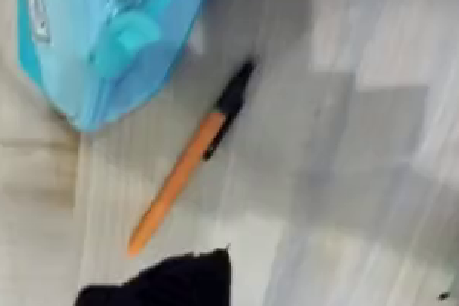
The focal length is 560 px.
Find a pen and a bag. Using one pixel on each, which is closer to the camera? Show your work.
Pen: pixel (204, 141), depth ≈ 33.4 cm
Bag: pixel (109, 0), depth ≈ 21.2 cm
Depths: 21.2 < 33.4
Answer: bag
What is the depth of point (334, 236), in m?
0.380
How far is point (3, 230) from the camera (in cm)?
35.7
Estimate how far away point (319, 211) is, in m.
0.371
